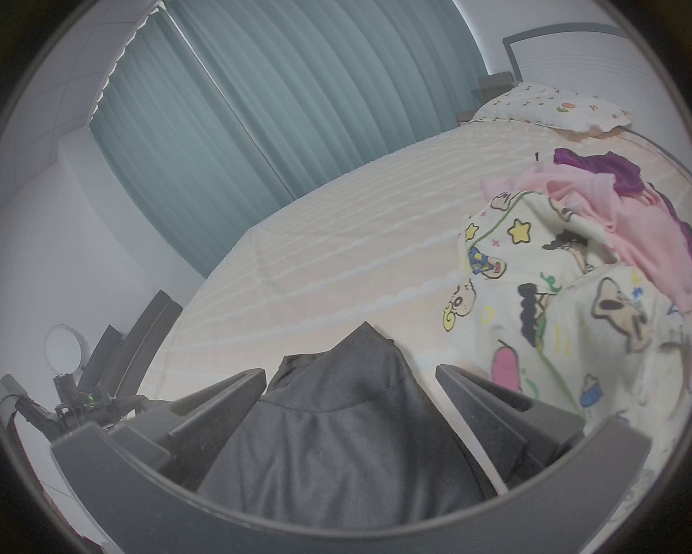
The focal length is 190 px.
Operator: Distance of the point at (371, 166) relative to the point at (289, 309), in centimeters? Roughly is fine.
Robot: approx. 80 cm
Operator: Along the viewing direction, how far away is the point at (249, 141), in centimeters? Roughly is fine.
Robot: approx. 108 cm
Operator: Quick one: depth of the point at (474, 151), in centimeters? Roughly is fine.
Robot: approx. 41 cm
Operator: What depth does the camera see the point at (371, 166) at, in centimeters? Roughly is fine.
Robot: approx. 80 cm
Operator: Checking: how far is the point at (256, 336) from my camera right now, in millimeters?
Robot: approx. 286 mm
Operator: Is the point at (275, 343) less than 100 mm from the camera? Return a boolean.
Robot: false
